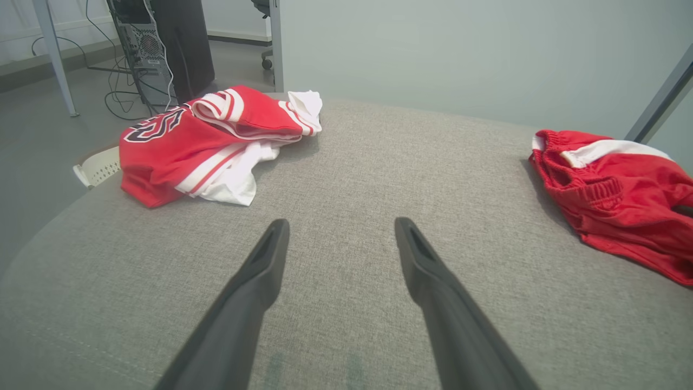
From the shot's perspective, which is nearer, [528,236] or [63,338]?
[63,338]

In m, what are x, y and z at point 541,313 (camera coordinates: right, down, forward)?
(0.133, 0.073, 0.179)

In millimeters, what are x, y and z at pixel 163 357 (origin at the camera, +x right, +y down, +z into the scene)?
(-111, 89, 154)

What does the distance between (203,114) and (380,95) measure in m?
0.586

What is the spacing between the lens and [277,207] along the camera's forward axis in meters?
0.236

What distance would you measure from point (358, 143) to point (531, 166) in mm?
206

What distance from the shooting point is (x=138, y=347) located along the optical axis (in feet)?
0.516

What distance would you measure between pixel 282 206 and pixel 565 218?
26.0 cm

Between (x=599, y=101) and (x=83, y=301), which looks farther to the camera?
(x=599, y=101)

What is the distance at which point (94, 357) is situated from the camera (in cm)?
15.3

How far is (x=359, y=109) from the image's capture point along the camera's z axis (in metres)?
0.417

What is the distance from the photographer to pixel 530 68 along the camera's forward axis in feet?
2.044

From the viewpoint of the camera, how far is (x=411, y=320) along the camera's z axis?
0.174 meters

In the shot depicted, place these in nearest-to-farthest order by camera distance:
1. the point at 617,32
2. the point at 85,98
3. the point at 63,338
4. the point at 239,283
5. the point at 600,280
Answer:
the point at 239,283 → the point at 63,338 → the point at 600,280 → the point at 617,32 → the point at 85,98

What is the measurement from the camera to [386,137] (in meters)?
0.342

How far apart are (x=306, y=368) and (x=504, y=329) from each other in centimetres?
12.9

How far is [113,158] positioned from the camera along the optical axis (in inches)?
29.87

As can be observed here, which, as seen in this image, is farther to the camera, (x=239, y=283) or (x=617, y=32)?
(x=617, y=32)

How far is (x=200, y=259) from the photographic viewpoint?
19.8cm

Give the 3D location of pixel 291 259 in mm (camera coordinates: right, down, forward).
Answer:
(-42, 39, 200)

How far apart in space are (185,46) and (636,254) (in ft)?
5.031

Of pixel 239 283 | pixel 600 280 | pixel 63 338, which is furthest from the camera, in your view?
pixel 600 280

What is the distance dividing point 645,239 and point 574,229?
0.050 meters
